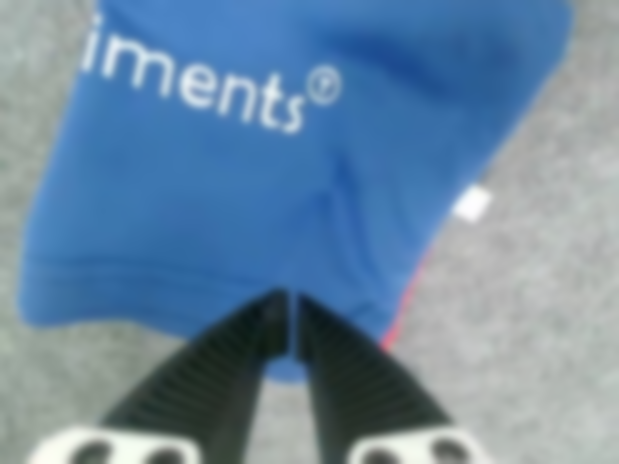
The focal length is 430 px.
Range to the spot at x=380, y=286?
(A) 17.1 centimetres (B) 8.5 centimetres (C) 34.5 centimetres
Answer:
(A)
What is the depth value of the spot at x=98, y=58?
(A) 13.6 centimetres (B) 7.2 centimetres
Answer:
(A)
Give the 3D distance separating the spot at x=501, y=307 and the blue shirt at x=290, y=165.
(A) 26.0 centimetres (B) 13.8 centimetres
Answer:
(B)
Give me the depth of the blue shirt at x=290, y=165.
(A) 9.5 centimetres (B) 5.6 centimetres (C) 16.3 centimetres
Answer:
(C)
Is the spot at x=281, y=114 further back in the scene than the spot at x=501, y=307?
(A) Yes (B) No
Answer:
(B)
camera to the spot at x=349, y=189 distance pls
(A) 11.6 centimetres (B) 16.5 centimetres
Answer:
(B)
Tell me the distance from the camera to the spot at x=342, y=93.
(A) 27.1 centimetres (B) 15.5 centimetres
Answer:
(B)
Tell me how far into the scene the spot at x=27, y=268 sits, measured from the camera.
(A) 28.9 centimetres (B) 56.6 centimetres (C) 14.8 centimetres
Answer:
(C)
